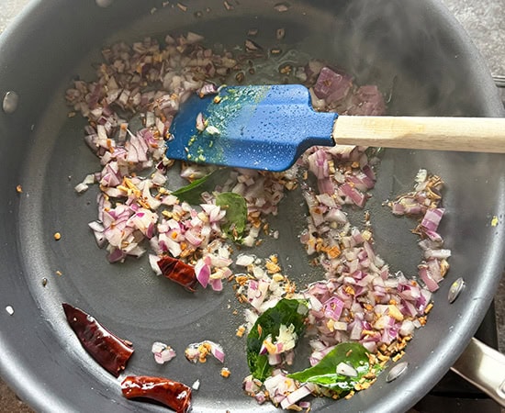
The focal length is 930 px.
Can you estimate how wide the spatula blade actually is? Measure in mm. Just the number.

46

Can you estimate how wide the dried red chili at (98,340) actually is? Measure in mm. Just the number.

17

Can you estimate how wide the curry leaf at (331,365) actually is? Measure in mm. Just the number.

25

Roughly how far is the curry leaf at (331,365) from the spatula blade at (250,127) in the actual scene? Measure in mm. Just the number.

139

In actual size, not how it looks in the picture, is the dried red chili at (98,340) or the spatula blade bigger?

spatula blade

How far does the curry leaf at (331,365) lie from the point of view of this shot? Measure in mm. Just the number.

507

